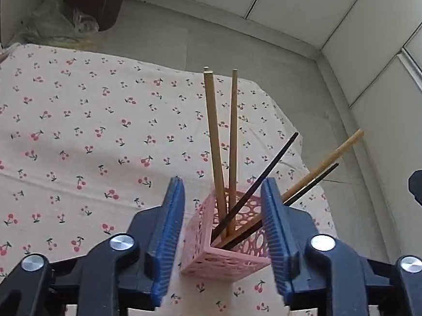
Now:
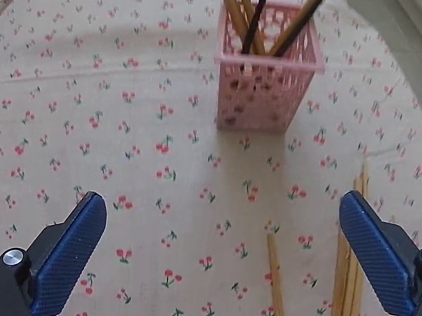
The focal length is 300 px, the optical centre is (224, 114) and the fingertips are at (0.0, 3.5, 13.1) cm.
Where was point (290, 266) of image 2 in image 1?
out of view
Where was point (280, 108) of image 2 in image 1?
[235, 272]
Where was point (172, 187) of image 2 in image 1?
[141, 315]
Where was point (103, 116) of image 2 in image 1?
[84, 242]
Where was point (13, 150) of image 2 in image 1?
out of view
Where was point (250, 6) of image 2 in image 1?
[234, 194]
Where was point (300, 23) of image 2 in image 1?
[263, 221]
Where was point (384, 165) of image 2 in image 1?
[305, 311]
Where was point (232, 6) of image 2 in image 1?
[220, 191]
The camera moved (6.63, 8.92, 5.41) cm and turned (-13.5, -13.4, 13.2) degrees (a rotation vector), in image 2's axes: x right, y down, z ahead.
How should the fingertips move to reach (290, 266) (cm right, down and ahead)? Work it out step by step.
Match in image 1: out of view, so can't triangulate
Depth ≈ 22.1 cm
Right of the camera ≈ 5.5 cm
Down from the camera ≈ 12.7 cm
From the fingertips = (right, down, depth) − fingertips = (5.5, 12.7, 22.1) − (0.0, 3.5, 13.1) = (5.5, 9.2, 9.0) cm
Between the fingers? no
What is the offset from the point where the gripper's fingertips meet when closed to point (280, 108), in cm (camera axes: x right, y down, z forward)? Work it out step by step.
Match in image 1: (235, 272)
Lens distortion: too large to triangulate
Depth ≈ 24.7 cm
Right of the camera = (x − centre x) × depth ÷ focal length = (280 − 224) × 24.7 ÷ 300 = 4.6 cm
Down from the camera = (y − centre y) × depth ÷ focal length = (108 − 114) × 24.7 ÷ 300 = -0.5 cm
From the fingertips = (right, down, depth) − fingertips = (4.6, -0.5, 24.7) − (0.0, 3.5, 13.1) = (4.6, -4.0, 11.6) cm
Between the fingers? no
